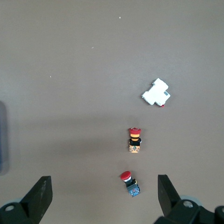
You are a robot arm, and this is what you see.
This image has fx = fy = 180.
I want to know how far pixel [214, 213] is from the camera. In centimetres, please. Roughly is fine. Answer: 10 centimetres
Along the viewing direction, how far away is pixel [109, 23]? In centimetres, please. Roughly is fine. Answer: 57 centimetres
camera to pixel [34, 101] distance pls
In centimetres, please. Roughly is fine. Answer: 61 centimetres
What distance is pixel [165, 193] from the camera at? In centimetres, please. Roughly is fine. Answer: 12 centimetres
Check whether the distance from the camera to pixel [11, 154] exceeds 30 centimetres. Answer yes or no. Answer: yes
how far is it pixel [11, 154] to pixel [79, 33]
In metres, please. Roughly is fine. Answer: 0.47 metres
